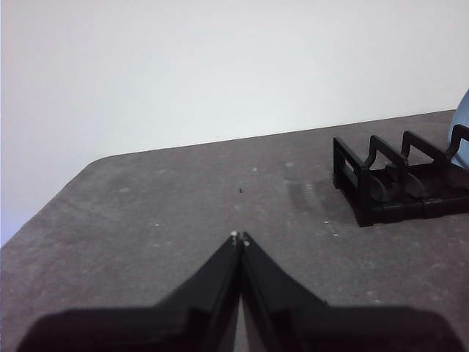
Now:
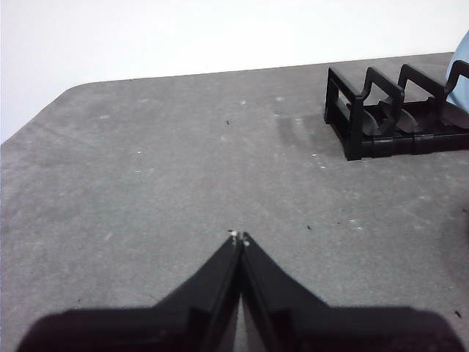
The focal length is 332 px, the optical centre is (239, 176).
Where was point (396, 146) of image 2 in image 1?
[406, 211]
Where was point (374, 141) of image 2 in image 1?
[384, 207]
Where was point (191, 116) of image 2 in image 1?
[206, 186]
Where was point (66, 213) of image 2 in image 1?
[88, 292]
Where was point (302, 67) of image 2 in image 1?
[309, 131]
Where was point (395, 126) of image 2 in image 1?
[403, 191]
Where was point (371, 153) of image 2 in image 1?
[383, 219]
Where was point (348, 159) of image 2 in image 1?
[360, 225]
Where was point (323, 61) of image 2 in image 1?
[329, 125]
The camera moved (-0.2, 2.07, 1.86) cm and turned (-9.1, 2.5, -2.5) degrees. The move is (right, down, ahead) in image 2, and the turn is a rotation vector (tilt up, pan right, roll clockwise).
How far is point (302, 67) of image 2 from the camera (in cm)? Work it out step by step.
Same point in image 1: (309, 131)
Lens distortion: small
Without the rotation = (309, 131) rotated by (9.1, -2.5, 2.5) degrees = (299, 79)
Shift in y = 79 - 67 = 12 px
Pixels from centre = 79 - 176 = -97 px
Depth = (focal length × move down - pixels from centre × move ahead) / shift = (332 × 2.07 - (-97) × 1.86) / 12 = (687.24 - (-180.42)) / 12 = 867.66 / 12 = 72.3 cm
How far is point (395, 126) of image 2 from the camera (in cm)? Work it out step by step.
Same point in image 1: (403, 191)
Lens distortion: small
Without the rotation = (403, 191) rotated by (9.1, -2.5, 2.5) degrees = (386, 145)
Shift in y = 145 - 126 = 19 px
Pixels from centre = 145 - 176 = -31 px
Depth = (focal length × move down - pixels from centre × move ahead) / shift = (332 × 2.07 - (-31) × 1.86) / 19 = (687.24 - (-57.66)) / 19 = 744.9 / 19 = 39.2 cm
